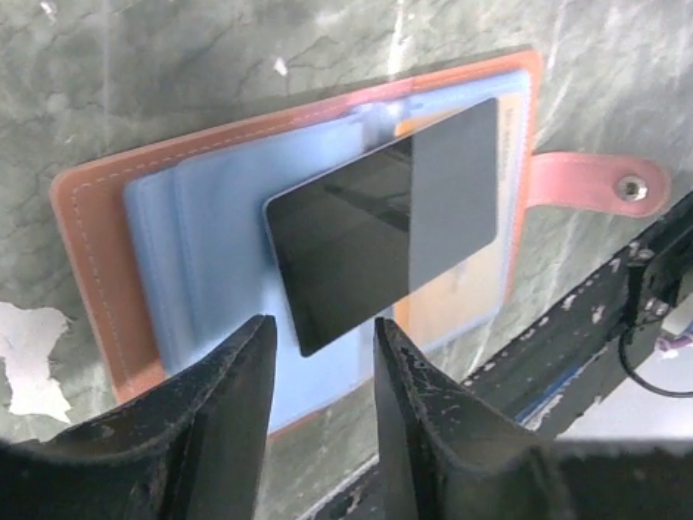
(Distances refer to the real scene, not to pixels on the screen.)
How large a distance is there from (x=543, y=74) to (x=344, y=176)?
0.099m

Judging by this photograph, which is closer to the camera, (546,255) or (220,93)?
(220,93)

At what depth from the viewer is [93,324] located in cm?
13.3

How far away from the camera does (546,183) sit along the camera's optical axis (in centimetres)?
22.8

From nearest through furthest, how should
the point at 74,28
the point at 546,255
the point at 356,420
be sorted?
the point at 74,28 < the point at 356,420 < the point at 546,255

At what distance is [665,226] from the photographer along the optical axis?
0.332 meters

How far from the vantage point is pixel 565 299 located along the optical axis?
29.2 cm

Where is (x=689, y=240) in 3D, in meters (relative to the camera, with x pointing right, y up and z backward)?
(0.202, 0.011, -0.338)

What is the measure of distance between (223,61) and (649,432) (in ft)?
1.707

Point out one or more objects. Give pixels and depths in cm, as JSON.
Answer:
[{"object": "holder", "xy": [95, 234], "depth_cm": 12.3}, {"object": "card", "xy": [385, 220], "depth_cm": 16.9}]

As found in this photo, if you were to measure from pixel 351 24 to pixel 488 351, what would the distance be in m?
0.167

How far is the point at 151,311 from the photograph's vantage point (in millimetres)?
136

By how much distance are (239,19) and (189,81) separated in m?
0.018

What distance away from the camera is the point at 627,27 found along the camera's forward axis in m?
0.227

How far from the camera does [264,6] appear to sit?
0.132 metres

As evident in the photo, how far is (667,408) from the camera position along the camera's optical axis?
51.7cm

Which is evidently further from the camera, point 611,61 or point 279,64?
point 611,61

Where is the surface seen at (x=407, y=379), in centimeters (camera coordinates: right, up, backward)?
(1.2, -2.3, -11.1)
